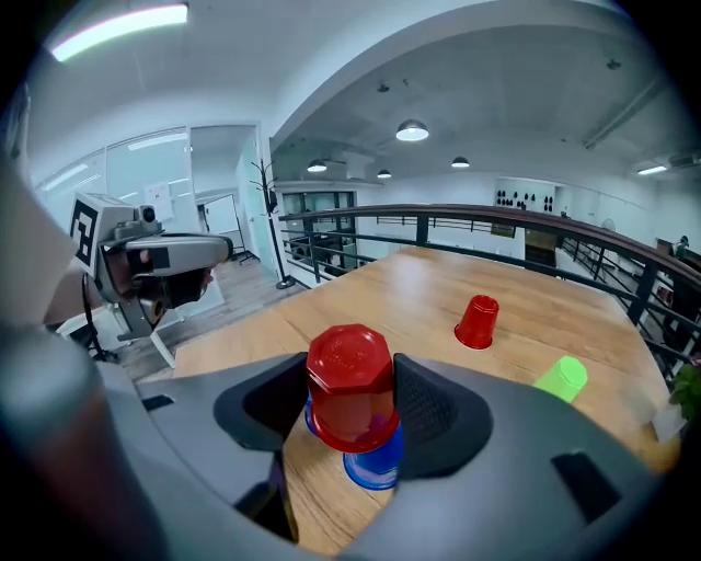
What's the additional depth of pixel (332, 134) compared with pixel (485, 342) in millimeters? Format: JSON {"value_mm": 3658}
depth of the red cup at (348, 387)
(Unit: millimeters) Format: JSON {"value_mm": 71}
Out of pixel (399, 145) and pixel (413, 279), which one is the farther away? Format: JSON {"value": "pixel (399, 145)"}
